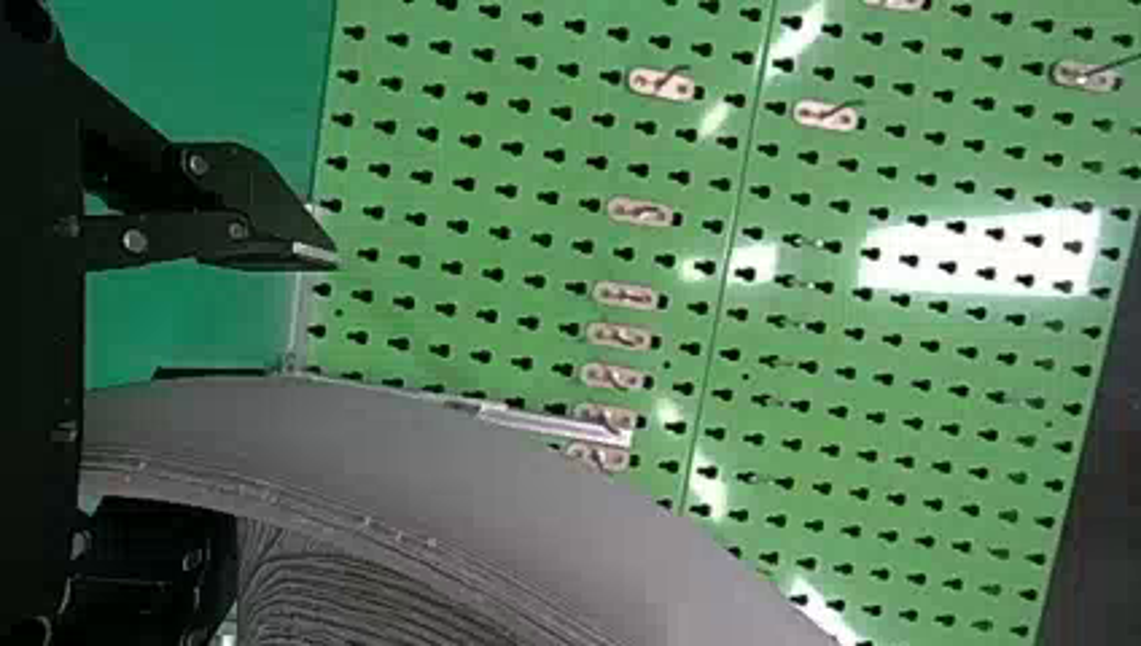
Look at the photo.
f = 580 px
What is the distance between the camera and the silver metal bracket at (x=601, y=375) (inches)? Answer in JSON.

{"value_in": 27.8}

